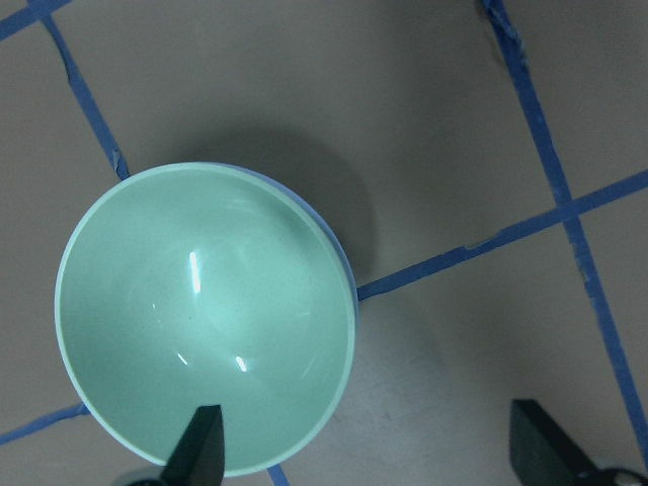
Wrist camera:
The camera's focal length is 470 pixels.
Euclidean the surface at (499, 89)–the blue bowl seen at (346, 273) - 14 centimetres
closer one (the blue bowl seen at (346, 273), the surface at (498, 195)) - the blue bowl seen at (346, 273)
camera depth of the surface at (37, 192) - 30 centimetres
the surface at (17, 342) to the surface at (465, 160) straight line - 32 centimetres
the surface at (315, 302) camera depth - 27 centimetres
measured depth of the surface at (272, 188) - 21 centimetres
the surface at (499, 89) vs the surface at (17, 342) nearer - the surface at (499, 89)
